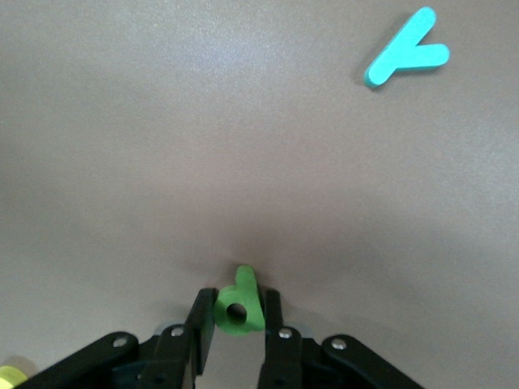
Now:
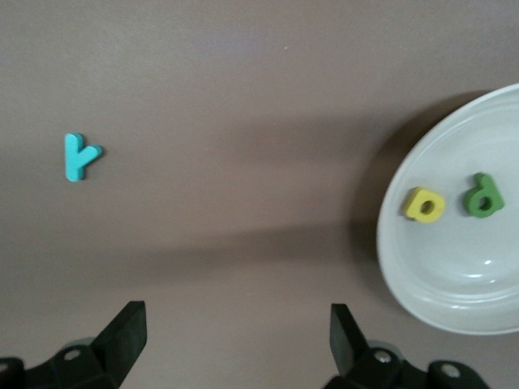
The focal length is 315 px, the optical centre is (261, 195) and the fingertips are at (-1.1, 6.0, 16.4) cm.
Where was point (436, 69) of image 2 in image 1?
out of view
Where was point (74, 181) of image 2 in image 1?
[375, 83]
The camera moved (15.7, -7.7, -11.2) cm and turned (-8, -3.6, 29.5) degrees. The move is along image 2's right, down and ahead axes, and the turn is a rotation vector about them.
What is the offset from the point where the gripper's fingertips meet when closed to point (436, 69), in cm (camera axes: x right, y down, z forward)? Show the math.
Match in image 1: out of view, so can't triangulate
Depth ≈ 21.4 cm
Right of the camera ≈ 12.1 cm
Down from the camera ≈ -8.7 cm
Offset = (right, down, depth) - fingertips = (12.1, -8.7, 21.4) - (-1.1, 6.0, 16.4) = (13.2, -14.7, 5.0) cm
Between the fingers? no
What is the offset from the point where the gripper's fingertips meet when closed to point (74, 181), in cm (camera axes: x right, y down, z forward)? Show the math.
Match in image 1: (375, 83)
Lens distortion: small
With the camera's turn undone = (375, 83) rotated by (8, 3.6, -29.5) degrees = (317, -23)
Shift in x = 317 - 74 = 243 px
Pixels from centre = 317 - 261 = 56 px
Depth = (focal length · move right - pixels from centre · move ahead) / shift = (315 · 15.7 - 56 · (-11.2)) / 243 = (4945.5 - (-627.2)) / 243 = 5572.7 / 243 = 22.9 cm
Right of the camera ≈ -13.7 cm
Down from the camera ≈ -1.1 cm
Offset = (right, down, depth) - fingertips = (-13.7, -1.1, 22.9) - (-1.1, 6.0, 16.4) = (-12.6, -7.1, 6.5) cm
Between the fingers? no
